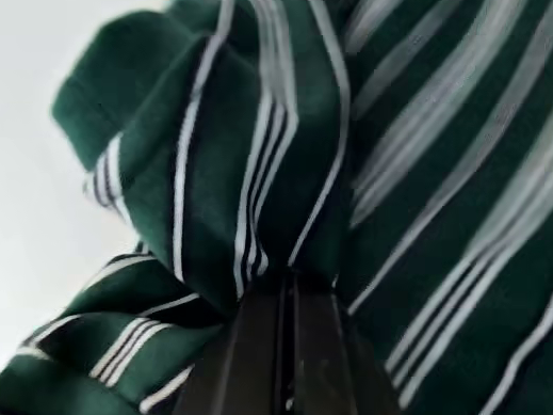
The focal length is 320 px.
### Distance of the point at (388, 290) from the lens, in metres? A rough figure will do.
Roughly 0.08 metres from the viewpoint.

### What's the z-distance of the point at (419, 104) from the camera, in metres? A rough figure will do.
The depth is 0.10 metres.

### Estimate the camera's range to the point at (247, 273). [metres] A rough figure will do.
The point at (247, 273) sits about 0.08 metres away.

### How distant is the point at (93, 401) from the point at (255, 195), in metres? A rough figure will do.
Just about 0.06 metres.

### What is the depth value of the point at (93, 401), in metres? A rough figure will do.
0.07 metres, roughly.

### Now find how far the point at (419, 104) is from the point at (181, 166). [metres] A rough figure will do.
Looks like 0.07 metres.

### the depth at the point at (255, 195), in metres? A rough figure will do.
0.08 metres or so.

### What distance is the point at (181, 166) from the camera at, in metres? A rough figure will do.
Its depth is about 0.08 metres.

